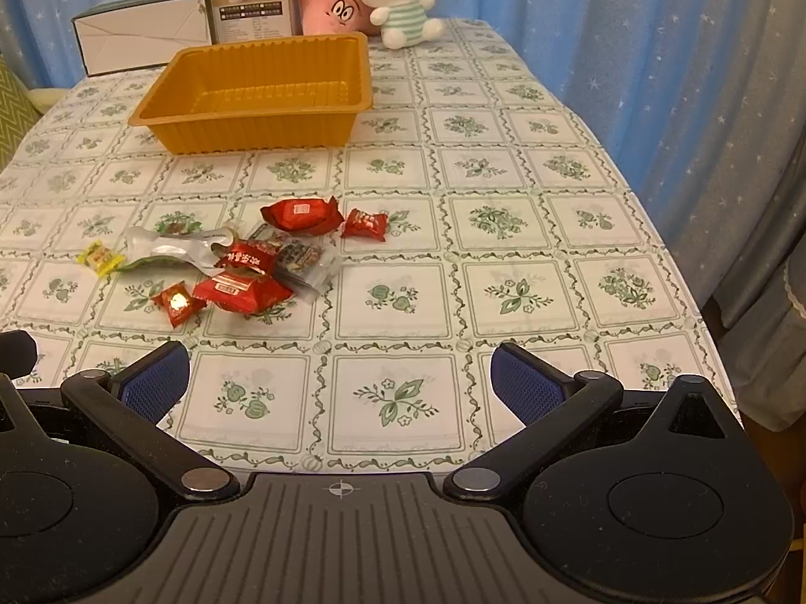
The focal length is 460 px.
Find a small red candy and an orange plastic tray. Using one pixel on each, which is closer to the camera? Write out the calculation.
Small red candy: pixel (360, 224), depth ≈ 39.8 cm
Orange plastic tray: pixel (291, 91), depth ≈ 62.4 cm
Comparison: 39.8 < 62.4
Closer to the camera: small red candy
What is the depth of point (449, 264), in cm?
37.8
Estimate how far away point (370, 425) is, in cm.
27.9
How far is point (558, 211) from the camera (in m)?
0.42
